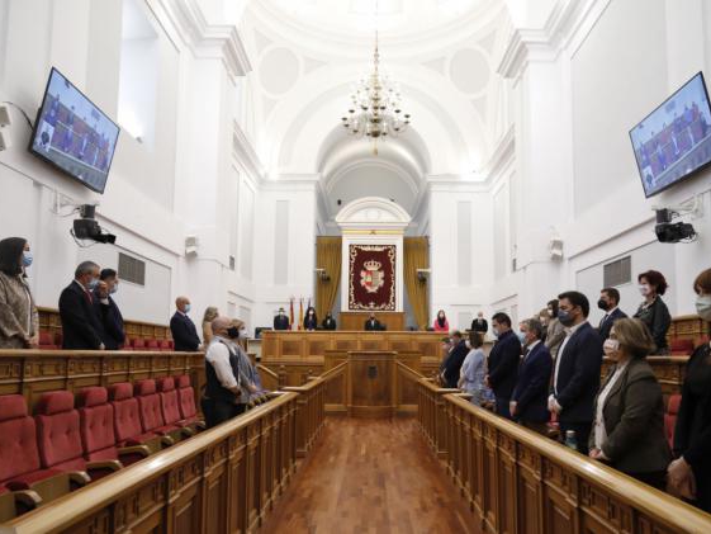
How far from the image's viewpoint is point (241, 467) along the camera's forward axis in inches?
129

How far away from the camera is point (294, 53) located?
17139mm

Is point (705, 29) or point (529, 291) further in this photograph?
point (529, 291)

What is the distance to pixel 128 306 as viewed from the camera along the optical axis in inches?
328

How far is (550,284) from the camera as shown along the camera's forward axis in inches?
418

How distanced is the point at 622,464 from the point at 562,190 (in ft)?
28.5

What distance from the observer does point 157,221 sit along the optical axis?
30.9 ft

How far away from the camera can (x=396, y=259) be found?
62.2 feet

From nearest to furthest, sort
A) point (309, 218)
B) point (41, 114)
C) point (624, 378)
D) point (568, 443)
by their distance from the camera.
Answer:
1. point (624, 378)
2. point (568, 443)
3. point (41, 114)
4. point (309, 218)

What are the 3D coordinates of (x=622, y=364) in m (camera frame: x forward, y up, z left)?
(2.56, -0.39, -1.07)

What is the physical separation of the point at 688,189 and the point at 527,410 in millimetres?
3889

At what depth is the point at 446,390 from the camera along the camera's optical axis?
5696 mm

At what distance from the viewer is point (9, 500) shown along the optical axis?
1.92 m

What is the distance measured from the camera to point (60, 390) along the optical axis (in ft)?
12.1

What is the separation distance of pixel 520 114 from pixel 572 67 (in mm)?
1509

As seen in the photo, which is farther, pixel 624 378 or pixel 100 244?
pixel 100 244

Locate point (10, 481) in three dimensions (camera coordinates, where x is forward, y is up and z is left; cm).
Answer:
(256, -86, 138)

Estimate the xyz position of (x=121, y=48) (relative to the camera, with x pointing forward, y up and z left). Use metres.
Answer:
(8.53, 2.91, 3.13)

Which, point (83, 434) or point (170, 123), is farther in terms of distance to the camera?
point (170, 123)

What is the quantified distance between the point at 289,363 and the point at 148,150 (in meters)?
4.62

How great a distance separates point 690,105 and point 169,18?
7.51 meters

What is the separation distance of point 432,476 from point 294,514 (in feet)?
5.38

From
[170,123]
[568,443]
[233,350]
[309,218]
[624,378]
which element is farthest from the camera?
[309,218]
